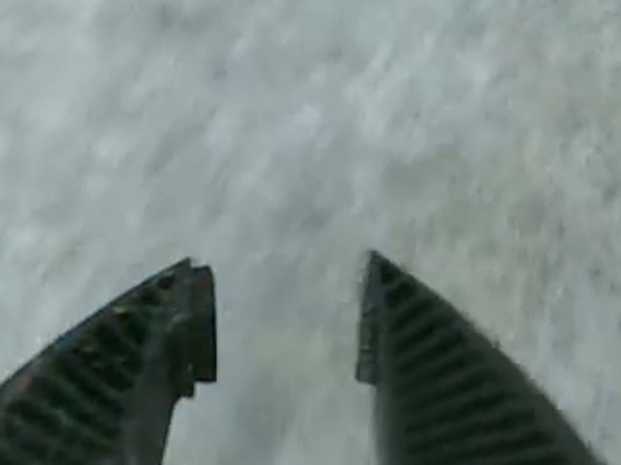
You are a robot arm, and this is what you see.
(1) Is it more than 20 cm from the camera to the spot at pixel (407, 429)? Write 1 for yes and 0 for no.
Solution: 0
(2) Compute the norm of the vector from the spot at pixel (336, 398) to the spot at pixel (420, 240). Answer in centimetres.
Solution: Roughly 3.6 cm.
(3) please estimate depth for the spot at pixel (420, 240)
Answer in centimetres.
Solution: Roughly 18.1 cm.
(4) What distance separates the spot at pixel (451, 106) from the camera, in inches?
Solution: Roughly 7.2 in.
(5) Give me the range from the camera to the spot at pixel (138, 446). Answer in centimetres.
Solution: Roughly 10.3 cm.
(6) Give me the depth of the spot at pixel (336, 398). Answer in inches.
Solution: Roughly 6.9 in.
